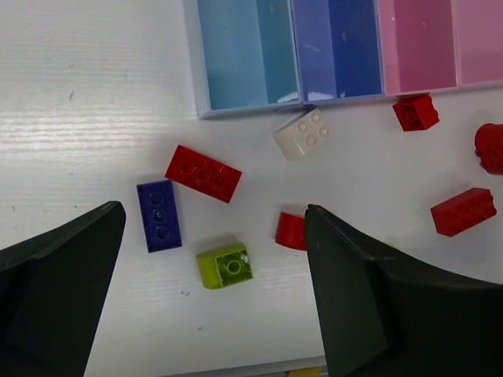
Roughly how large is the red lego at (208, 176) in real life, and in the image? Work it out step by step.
Actual size ≈ 6.3 cm
Endpoints: (171, 160), (235, 188)
Size in pixels = √((235 - 171)² + (188 - 160)²) = 70 px
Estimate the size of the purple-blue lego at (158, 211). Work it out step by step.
Actual size ≈ 6.3 cm
Endpoints: (154, 182), (165, 249)
Size in pixels = √((165 - 154)² + (249 - 182)²) = 68 px
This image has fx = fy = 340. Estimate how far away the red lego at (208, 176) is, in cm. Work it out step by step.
Depth = focal length · actual size / size in pixels = 340 · 6.3 / 70 = 30.6 cm
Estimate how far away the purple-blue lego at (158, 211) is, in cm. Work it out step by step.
Depth = focal length · actual size / size in pixels = 340 · 6.3 / 68 = 31.5 cm
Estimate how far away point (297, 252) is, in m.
0.353
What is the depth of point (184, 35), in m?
0.315
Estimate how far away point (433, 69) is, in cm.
31.5
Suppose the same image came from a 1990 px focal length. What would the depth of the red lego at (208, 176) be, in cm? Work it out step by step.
Depth = focal length · actual size / size in pixels = 1990 · 6.3 / 70 = 179.1 cm
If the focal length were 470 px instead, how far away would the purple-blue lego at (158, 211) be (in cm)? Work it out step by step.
Depth = focal length · actual size / size in pixels = 470 · 6.3 / 68 = 43.5 cm
